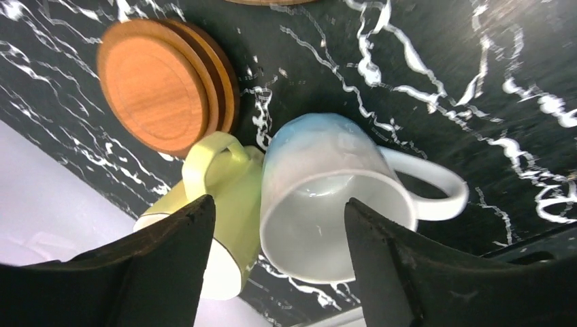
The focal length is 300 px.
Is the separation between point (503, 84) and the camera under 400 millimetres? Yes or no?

yes

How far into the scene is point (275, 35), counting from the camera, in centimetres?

Looks like 21.0 centimetres.

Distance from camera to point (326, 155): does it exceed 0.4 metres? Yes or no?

no

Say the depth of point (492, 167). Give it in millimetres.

Around 211 millimetres.

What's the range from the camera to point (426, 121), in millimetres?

I'd estimate 208 millimetres.

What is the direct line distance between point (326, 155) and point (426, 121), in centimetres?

That's roughly 9.4 centimetres.

